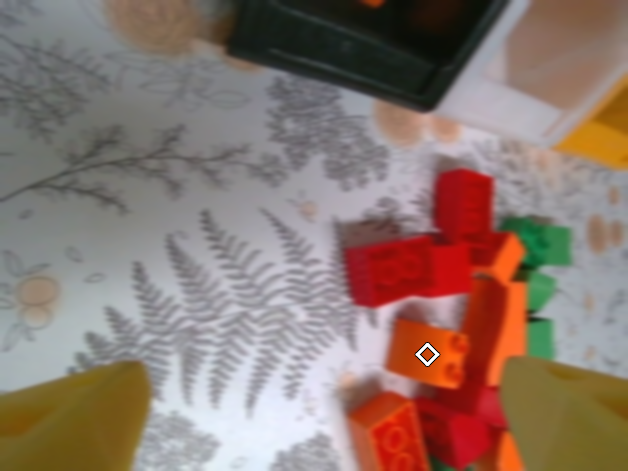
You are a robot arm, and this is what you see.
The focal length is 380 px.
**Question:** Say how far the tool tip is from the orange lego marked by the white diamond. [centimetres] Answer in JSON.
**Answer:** {"estimate_cm": 14.1}

